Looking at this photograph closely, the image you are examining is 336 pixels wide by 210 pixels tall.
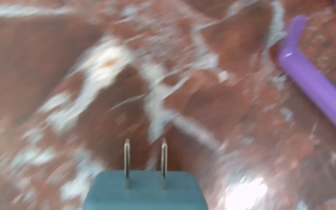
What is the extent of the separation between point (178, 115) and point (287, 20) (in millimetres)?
63

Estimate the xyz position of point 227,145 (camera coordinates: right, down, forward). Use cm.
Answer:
(2.7, 1.8, 11.4)

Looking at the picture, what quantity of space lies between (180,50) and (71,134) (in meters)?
0.066

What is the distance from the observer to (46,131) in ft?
0.362

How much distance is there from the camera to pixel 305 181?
11.8 cm

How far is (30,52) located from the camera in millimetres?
105

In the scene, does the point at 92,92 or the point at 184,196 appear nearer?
the point at 184,196

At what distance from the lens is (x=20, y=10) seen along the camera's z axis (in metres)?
0.102

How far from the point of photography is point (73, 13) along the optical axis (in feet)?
0.338

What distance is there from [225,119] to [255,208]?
4.4 cm

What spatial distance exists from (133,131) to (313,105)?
0.084 metres

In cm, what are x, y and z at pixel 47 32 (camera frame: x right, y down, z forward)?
(-5.8, -3.3, 10.4)

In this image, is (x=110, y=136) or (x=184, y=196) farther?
(x=110, y=136)

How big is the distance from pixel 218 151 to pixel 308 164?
4.2 centimetres

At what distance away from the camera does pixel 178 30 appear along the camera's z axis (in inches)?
4.19

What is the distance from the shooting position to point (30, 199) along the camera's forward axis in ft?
0.376

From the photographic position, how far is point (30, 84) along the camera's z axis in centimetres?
10.7

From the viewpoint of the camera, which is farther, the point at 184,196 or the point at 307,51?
the point at 307,51

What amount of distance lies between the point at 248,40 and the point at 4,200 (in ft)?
0.474

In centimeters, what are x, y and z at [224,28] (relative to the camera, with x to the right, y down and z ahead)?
(2.5, -3.3, 10.7)

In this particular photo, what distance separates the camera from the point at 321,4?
107mm
